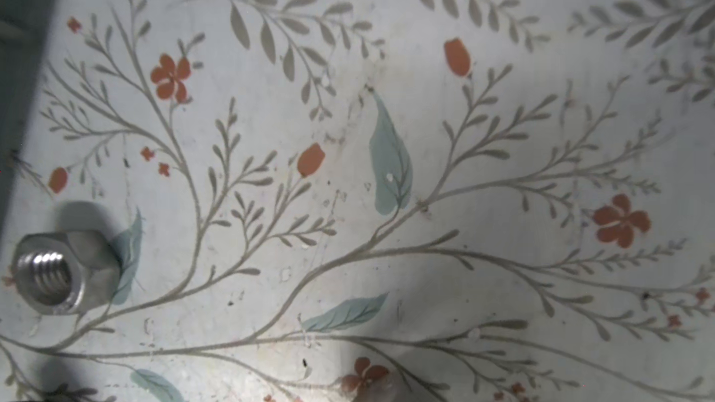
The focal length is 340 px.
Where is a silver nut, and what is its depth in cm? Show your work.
Location: (67, 272)
Edges: (62, 232), (70, 314)
Size in the image = √((70 − 62)² + (314 − 232)²) = 82 px
Physical size ≈ 2.4 cm
Depth = focal length × physical size ÷ size in the image = 340 × 2.4 ÷ 82 = 10.0 cm
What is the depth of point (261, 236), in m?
0.107
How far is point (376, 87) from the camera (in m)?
0.097
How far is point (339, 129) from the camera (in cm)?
10.0
